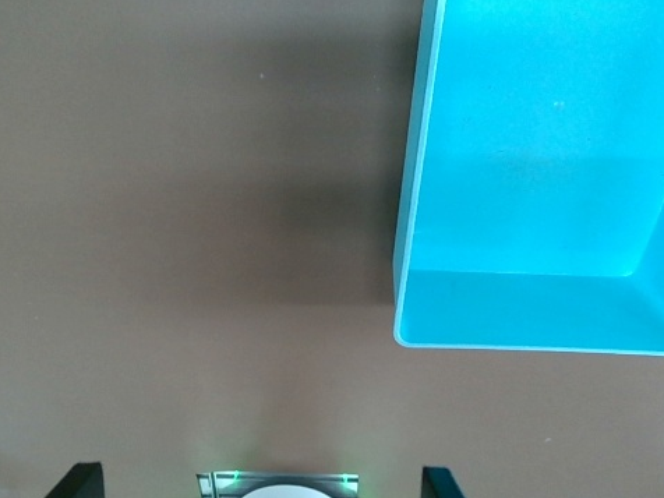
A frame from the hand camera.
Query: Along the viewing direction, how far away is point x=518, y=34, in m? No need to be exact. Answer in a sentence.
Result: It's about 0.40 m away.
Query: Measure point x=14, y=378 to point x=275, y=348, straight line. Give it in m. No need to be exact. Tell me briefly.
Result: 0.29 m or so.
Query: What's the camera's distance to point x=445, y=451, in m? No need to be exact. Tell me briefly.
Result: 0.62 m, roughly.
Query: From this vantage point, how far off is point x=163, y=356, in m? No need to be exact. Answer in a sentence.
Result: Its depth is about 0.54 m.
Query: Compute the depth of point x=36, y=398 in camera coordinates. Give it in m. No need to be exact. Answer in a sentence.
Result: It's 0.57 m away.
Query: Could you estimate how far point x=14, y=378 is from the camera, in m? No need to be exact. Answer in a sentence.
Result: I'd say 0.56 m.
